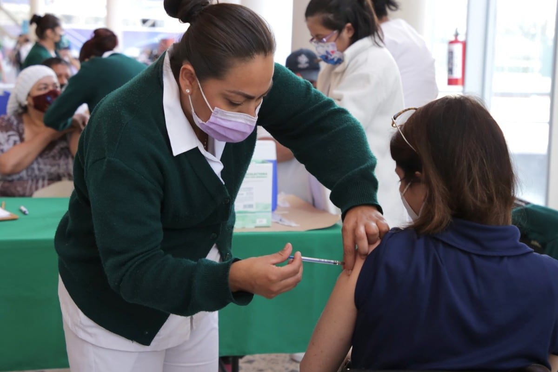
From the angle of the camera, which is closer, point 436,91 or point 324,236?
point 324,236

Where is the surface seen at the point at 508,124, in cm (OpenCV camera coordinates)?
(162, -43, 421)

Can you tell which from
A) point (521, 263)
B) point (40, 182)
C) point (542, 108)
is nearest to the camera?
point (521, 263)

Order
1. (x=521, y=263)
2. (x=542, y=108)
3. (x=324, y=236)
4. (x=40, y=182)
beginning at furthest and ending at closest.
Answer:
(x=542, y=108)
(x=40, y=182)
(x=324, y=236)
(x=521, y=263)

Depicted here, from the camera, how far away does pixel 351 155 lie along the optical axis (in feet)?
3.96

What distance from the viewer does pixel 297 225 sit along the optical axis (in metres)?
2.08

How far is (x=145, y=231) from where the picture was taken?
938 mm

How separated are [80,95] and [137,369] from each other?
6.37 ft

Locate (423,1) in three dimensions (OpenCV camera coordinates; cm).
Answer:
(105, -134, 436)

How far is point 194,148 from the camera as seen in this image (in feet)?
3.49

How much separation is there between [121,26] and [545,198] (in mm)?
7475

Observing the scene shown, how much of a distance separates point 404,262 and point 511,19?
3.71 m

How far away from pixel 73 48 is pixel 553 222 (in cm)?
840

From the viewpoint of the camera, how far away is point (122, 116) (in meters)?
0.96

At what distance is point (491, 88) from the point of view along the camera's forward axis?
15.0ft

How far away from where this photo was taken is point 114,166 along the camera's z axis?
3.02 ft

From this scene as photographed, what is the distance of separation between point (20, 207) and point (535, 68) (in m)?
3.24

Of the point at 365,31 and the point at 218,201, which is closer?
the point at 218,201

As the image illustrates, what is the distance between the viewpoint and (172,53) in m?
1.08

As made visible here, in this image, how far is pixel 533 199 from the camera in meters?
3.64

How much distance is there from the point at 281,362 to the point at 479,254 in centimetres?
180

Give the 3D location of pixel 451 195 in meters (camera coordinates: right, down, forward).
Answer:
(0.30, 0.02, 1.05)

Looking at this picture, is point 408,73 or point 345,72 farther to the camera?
point 408,73
